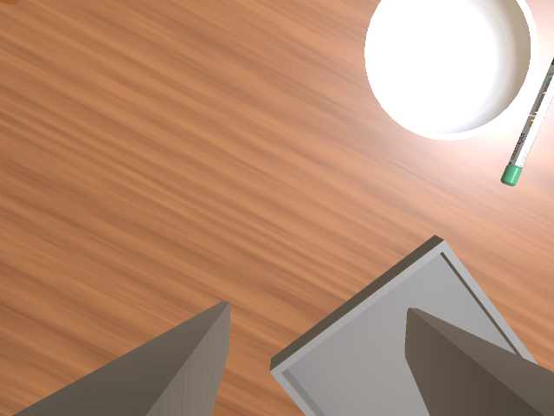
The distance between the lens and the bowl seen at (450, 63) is 0.220 meters.
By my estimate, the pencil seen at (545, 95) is 0.217 meters from the camera.
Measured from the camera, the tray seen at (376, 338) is 0.238 meters away.
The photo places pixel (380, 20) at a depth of 0.203 meters.
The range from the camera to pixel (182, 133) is 0.234 meters.
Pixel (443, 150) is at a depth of 0.229 meters.
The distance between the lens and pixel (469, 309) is 0.234 meters.
